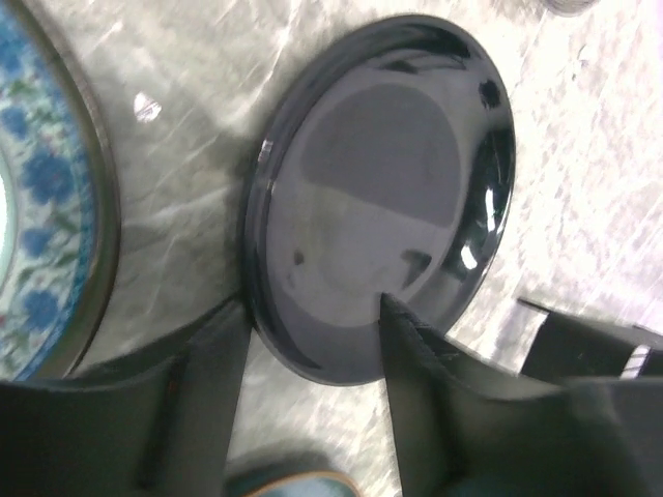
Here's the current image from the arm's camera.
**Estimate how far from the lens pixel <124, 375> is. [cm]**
Depth: 7.2 cm.

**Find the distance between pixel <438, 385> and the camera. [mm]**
It's 67 mm away.

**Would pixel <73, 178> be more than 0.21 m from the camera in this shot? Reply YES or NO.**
NO

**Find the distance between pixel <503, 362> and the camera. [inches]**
Roughly 12.3 in.

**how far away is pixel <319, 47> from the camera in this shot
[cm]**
The camera is 13.9 cm from pixel <319, 47>.

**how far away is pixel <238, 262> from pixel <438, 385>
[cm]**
That's roughly 9.6 cm.

